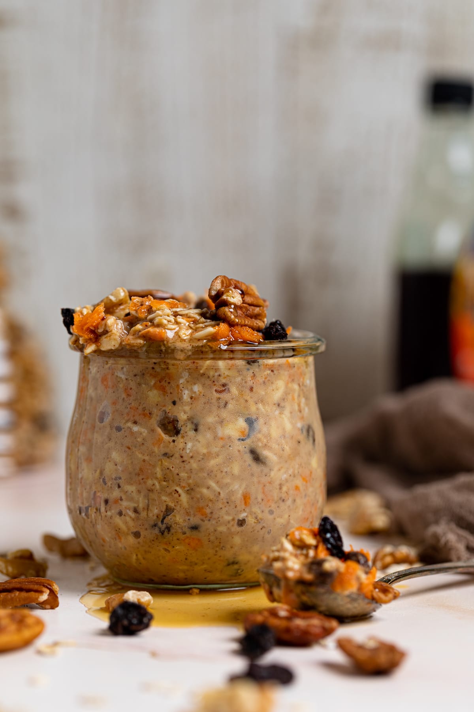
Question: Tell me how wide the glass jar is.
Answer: about 0.078 meters

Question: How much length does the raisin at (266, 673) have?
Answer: about 0.015 meters

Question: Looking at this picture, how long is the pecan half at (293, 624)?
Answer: about 0.024 meters

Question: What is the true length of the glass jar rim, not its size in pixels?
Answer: about 0.074 meters

